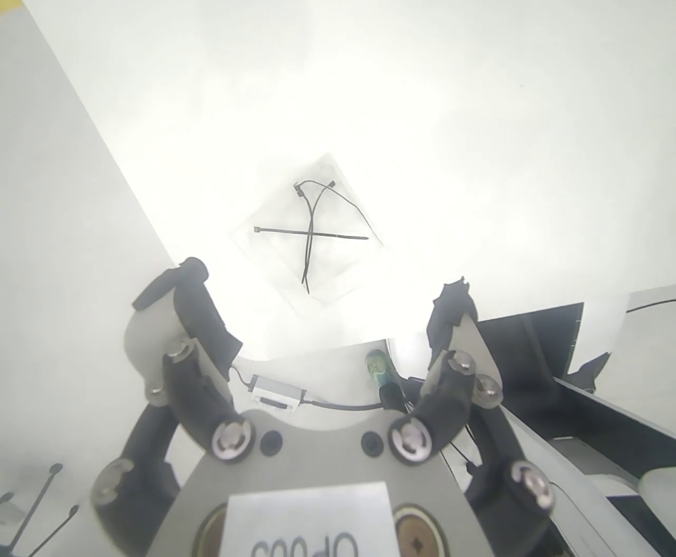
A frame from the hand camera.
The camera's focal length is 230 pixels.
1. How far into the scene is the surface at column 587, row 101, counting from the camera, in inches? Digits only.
6.5
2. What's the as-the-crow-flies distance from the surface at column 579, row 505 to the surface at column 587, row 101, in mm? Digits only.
516
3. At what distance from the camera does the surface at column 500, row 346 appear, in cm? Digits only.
63.8
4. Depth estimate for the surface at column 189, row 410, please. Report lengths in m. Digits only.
0.070
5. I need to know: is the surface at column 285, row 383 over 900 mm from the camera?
yes
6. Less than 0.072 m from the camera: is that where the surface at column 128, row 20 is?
no
